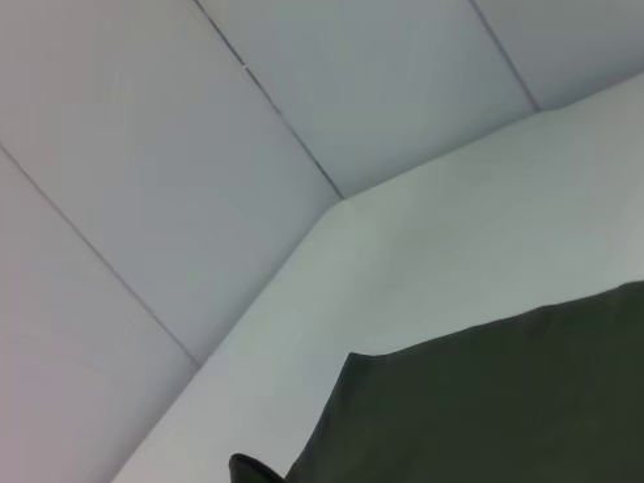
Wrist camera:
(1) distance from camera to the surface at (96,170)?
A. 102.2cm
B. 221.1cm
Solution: A
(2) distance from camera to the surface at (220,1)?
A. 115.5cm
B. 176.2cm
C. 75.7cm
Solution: A
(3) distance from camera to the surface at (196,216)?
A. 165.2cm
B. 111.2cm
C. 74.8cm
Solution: B
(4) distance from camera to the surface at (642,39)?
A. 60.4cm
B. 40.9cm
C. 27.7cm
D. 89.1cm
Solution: D
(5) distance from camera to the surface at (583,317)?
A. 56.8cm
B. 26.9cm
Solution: A
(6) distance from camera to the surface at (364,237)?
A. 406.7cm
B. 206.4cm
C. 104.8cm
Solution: C
